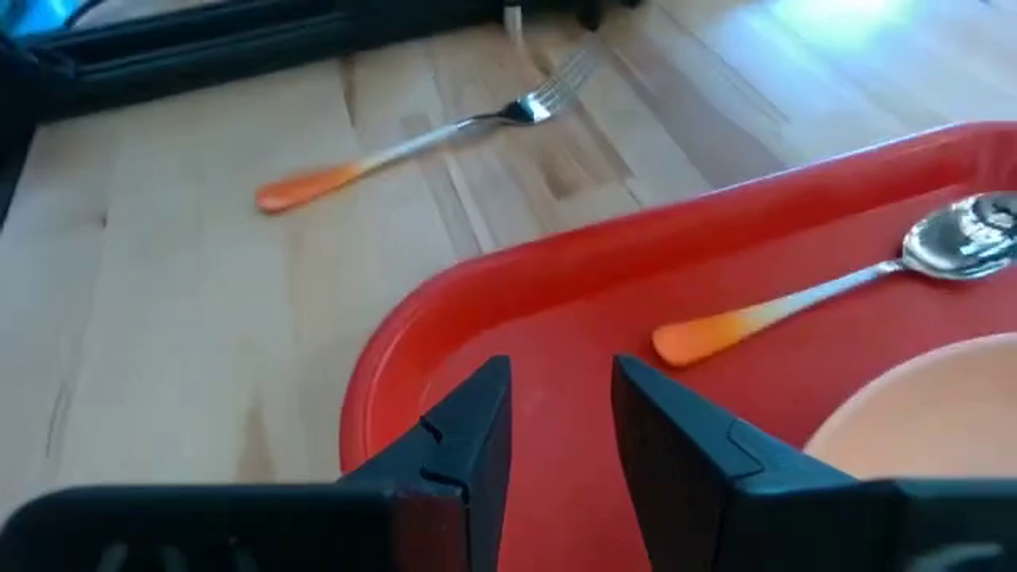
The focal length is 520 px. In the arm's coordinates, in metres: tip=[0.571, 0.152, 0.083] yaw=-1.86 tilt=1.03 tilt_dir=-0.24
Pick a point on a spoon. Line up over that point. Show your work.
Spoon: pixel (962, 240)
Spot straight below the gripper: (569, 493)
Gap right in the picture ≈ 0.176 m
Gap up in the picture ≈ 0.098 m
Picture right, in the arm's axes = (cos(yaw), sin(yaw)) = (cos(-1.86), sin(-1.86)) = (-0.285, -0.958)
Picture up, in the arm's axes = (-sin(yaw), cos(yaw)) = (0.958, -0.285)
Move = gap right × picture right + gap up × picture up = 0.176 × (-0.285, -0.958) + 0.098 × (0.958, -0.285) = (0.044, -0.197) m
Goal = tip + move = (0.571, 0.152) + (0.044, -0.197) = (0.615, -0.045) m
Length of the move = √(0.044² + (-0.197)²) = 0.202 m
Already lined up (within 0.02 m)? 0.202 ≥ 0.02, so no
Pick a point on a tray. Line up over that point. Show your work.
Tray: pixel (556, 302)
Spot straight below the gripper: (569, 493)
Gap right in the picture ≈ 0.000 m
Gap up in the picture ≈ 0.077 m
Picture right, in the arm's axes = (cos(yaw), sin(yaw)) = (cos(-1.86), sin(-1.86)) = (-0.285, -0.958)
Picture up, in the arm's axes = (-sin(yaw), cos(yaw)) = (0.958, -0.285)
Move = gap right × picture right + gap up × picture up = 0.000 × (-0.285, -0.958) + 0.077 × (0.958, -0.285) = (0.074, -0.022) m
Goal = tip + move = (0.571, 0.152) + (0.074, -0.022) = (0.645, 0.130) m
Length of the move = √(0.074² + (-0.022)²) = 0.077 m
Already lined up (within 0.02 m)? 0.077 ≥ 0.02, so no
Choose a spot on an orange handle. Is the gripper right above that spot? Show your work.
Orange handle: pixel (297, 189)
Spot straight below the gripper: (569, 493)
Gap right in the picture ≈ -0.137 m
Gap up in the picture ≈ 0.161 m
Picture right, in the arm's axes = (cos(yaw), sin(yaw)) = (cos(-1.86), sin(-1.86)) = (-0.285, -0.958)
Picture up, in the arm's axes = (-sin(yaw), cos(yaw)) = (0.958, -0.285)
Move = gap right × picture right + gap up × picture up = -0.137 × (-0.285, -0.958) + 0.161 × (0.958, -0.285) = (0.193, 0.085) m
Goal = tip + move = (0.571, 0.152) + (0.193, 0.085) = (0.764, 0.237) m
Length of the move = √(0.193² + 0.085²) = 0.211 m
Lined up (within 0.02 m)? 0.211 ≥ 0.02, so no
